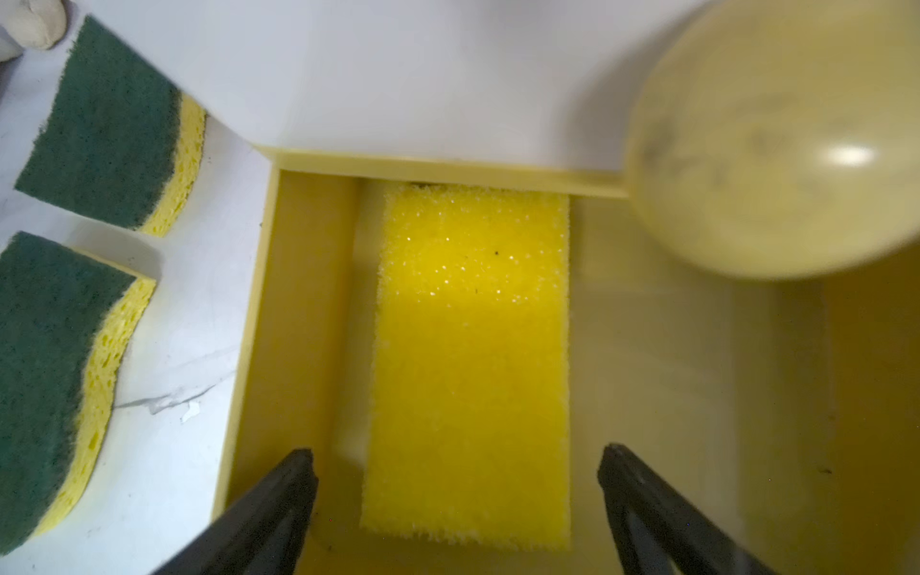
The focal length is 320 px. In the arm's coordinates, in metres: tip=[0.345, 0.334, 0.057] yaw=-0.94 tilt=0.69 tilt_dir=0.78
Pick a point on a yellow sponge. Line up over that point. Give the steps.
Yellow sponge: at (473, 358)
Going straight down, the gripper lands at: (461, 452)
Offset right in the image ~ 0.003 m
Offset up in the image ~ 0.028 m
Image right, in the arm's axes = (cos(yaw), sin(yaw)) = (cos(-0.94), sin(-0.94)) = (0.590, -0.808)
Image up, in the arm's axes = (-sin(yaw), cos(yaw)) = (0.808, 0.590)
Move = offset right * image right + offset up * image up = 0.003 * (0.590, -0.808) + 0.028 * (0.808, 0.590) = (0.024, 0.014) m
New position = tip + move = (0.345, 0.334) + (0.024, 0.014) = (0.369, 0.348) m
Length of the move = sqrt(0.024**2 + 0.014**2) = 0.028 m
Lined up to begin with (within 0.02 m)? 0.028 >= 0.02, so no
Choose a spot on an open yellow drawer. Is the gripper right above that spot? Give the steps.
Open yellow drawer: at (293, 298)
Going straight down, the gripper lands at: (461, 452)
Offset right in the image ~ -0.052 m
Offset up in the image ~ 0.046 m
Image right, in the arm's axes = (cos(yaw), sin(yaw)) = (cos(-0.94), sin(-0.94)) = (0.590, -0.808)
Image up, in the arm's axes = (-sin(yaw), cos(yaw)) = (0.808, 0.590)
Move = offset right * image right + offset up * image up = -0.052 * (0.590, -0.808) + 0.046 * (0.808, 0.590) = (0.006, 0.069) m
New position = tip + move = (0.345, 0.334) + (0.006, 0.069) = (0.351, 0.403) m
Length of the move = sqrt(0.006**2 + 0.069**2) = 0.069 m
Lined up (within 0.02 m)? 0.069 >= 0.02, so no
